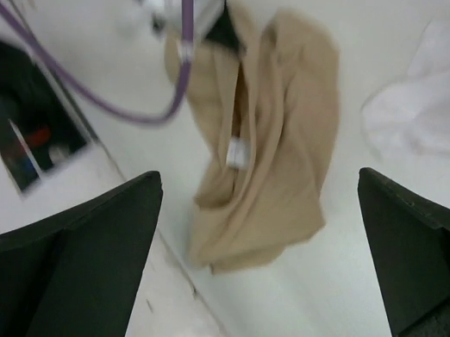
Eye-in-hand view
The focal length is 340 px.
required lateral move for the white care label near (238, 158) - Left.
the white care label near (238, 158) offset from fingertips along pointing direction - 0.177 m.
